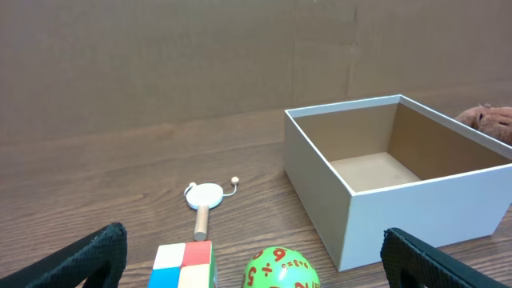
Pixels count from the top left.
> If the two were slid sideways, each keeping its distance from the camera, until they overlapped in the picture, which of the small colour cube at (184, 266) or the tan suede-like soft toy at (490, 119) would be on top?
The small colour cube
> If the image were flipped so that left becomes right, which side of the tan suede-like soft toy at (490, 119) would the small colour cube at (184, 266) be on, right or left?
Right
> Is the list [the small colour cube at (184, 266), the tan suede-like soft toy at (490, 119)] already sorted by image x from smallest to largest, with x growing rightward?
Yes
